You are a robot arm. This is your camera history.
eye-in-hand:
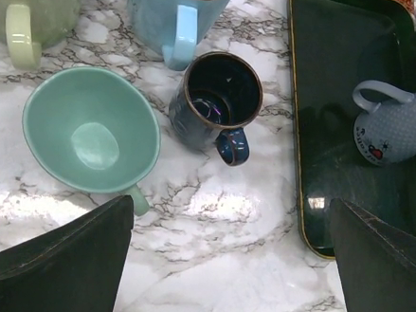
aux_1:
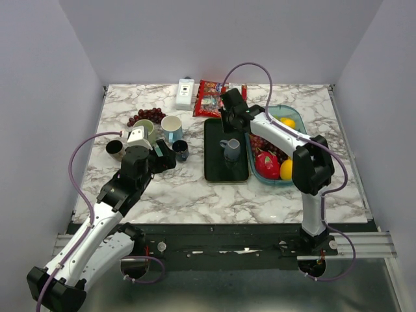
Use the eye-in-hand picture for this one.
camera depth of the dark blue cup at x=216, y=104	34.9 cm
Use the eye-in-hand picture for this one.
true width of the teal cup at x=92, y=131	9.4 cm
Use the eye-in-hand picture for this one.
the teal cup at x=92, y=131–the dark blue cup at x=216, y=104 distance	11.2 cm
